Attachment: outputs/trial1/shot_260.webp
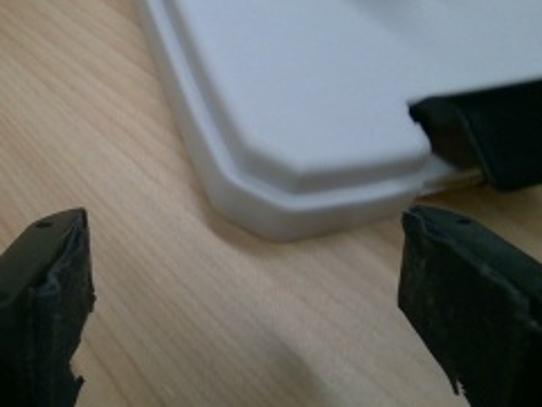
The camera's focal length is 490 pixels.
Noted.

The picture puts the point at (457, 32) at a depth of 0.17 m.
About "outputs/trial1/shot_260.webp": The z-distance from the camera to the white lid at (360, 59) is 0.15 m.
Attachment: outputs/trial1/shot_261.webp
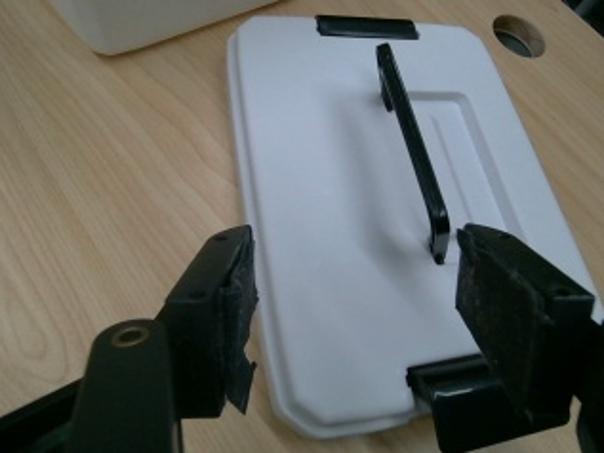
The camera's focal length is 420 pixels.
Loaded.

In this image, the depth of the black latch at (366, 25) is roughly 0.26 m.
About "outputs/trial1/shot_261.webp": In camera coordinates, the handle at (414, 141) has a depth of 0.19 m.
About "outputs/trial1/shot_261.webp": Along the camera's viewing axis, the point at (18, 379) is 0.18 m out.
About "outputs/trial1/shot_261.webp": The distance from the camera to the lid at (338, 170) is 0.21 m.
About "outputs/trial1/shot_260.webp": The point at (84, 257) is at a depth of 0.08 m.
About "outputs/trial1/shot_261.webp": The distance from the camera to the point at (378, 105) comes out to 0.24 m.
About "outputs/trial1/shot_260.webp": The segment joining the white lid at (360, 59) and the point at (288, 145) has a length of 0.04 m.
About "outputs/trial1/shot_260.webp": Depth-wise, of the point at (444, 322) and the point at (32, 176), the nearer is the point at (444, 322).
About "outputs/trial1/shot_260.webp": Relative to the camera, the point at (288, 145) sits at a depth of 0.13 m.
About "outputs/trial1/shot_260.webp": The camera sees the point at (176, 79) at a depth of 0.15 m.
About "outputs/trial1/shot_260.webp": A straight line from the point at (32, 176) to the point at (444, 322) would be 0.12 m long.
